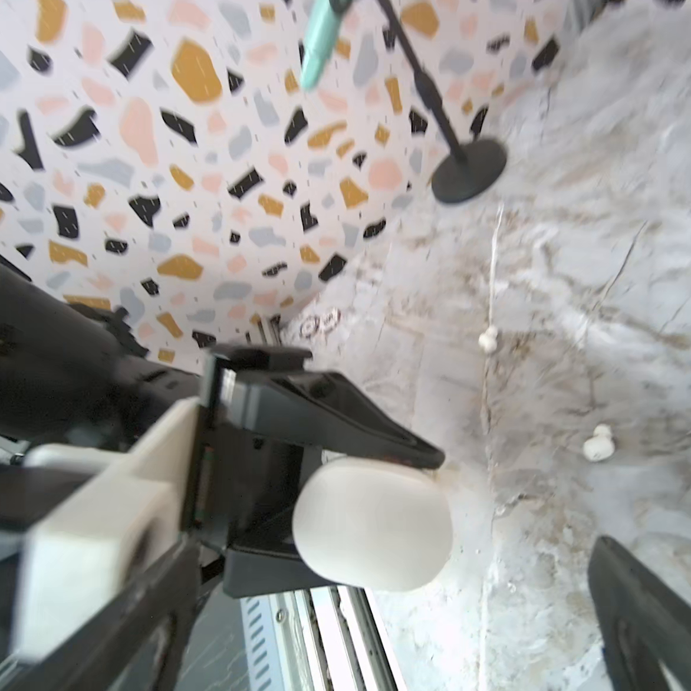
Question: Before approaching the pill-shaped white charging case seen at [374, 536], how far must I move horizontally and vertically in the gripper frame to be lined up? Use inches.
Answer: 0.3 inches left; 1.3 inches down

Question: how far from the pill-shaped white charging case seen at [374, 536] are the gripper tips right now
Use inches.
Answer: 1.9 inches

